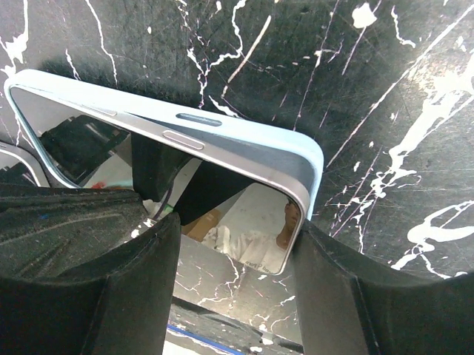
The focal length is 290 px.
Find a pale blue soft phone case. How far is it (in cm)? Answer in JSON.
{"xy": [286, 151], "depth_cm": 11.4}
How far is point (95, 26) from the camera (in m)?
0.115
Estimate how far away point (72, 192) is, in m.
0.124
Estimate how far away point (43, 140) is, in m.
0.152
